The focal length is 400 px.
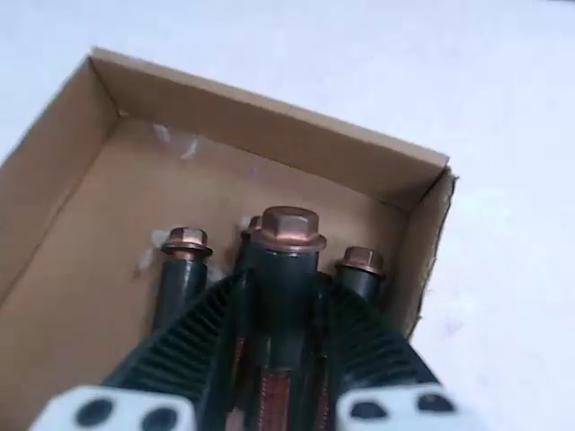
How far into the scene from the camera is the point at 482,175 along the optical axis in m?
0.192

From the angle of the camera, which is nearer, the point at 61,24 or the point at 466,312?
the point at 466,312

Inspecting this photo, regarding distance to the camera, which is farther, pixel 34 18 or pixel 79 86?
pixel 34 18

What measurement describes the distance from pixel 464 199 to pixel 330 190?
6.2 cm

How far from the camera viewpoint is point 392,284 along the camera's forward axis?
166 mm

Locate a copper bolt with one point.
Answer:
(287,230)

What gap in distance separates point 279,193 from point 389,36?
0.112m

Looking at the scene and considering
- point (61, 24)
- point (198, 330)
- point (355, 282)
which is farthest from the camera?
point (61, 24)

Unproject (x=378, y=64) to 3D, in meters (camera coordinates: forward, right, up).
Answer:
(0.216, 0.045, 0.081)

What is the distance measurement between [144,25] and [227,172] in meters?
0.110

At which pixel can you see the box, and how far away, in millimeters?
(270, 118), 167 millimeters

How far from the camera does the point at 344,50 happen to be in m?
0.221

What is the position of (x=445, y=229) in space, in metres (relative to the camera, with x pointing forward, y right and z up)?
(0.183, 0.068, -0.006)

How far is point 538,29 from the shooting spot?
22.5 centimetres

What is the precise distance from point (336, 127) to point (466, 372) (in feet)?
0.359

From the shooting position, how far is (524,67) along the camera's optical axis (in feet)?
0.704

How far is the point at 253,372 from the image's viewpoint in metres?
0.135

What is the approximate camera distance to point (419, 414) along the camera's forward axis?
7.3cm

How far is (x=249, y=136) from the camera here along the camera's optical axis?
0.185 metres
